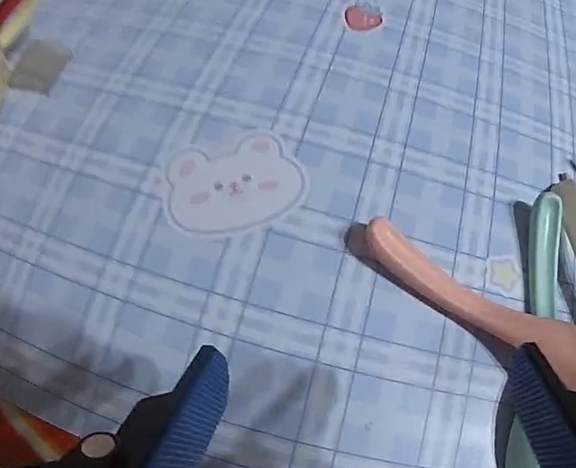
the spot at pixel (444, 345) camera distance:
8 in.
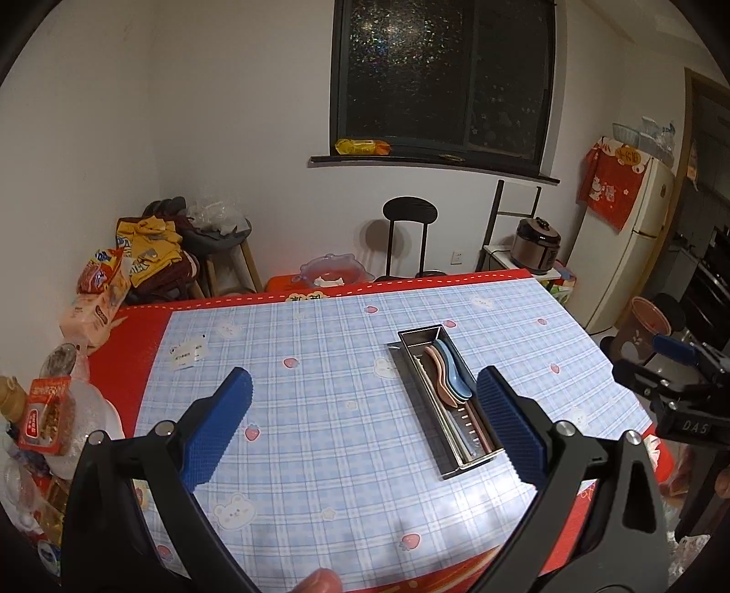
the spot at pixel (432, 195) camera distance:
55 in.
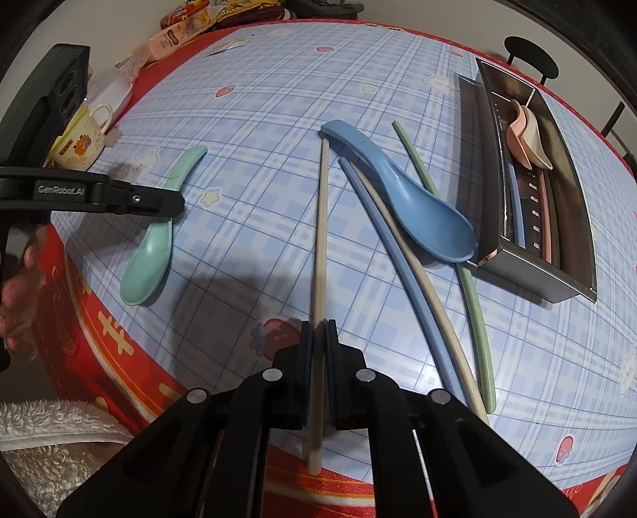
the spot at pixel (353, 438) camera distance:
4 in.
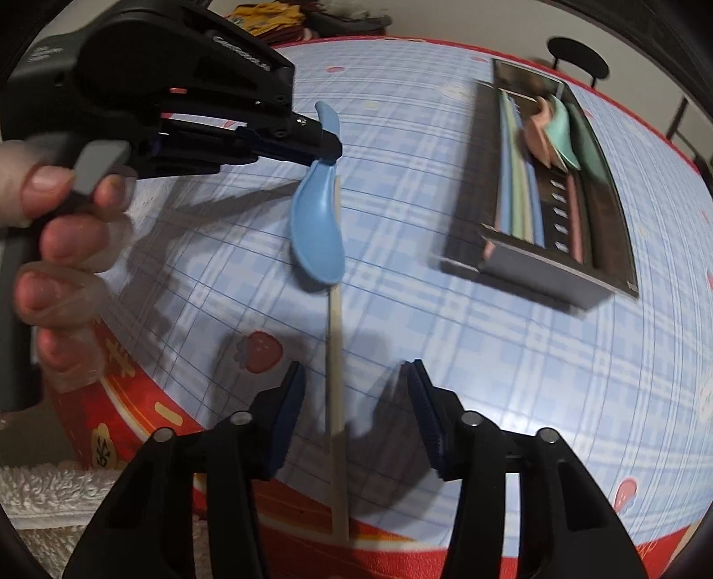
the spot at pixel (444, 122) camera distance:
8 in.
